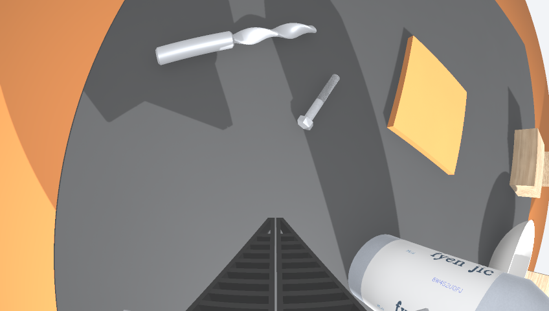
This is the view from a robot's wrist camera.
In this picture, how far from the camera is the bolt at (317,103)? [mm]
130 millimetres or so.
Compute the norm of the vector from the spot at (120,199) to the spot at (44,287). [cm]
Roughly 94.8 centimetres.
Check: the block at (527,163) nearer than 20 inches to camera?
yes
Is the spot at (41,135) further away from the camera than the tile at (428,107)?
yes
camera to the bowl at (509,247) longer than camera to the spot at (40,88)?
no
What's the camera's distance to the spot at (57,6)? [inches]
Roughly 20.9 inches.
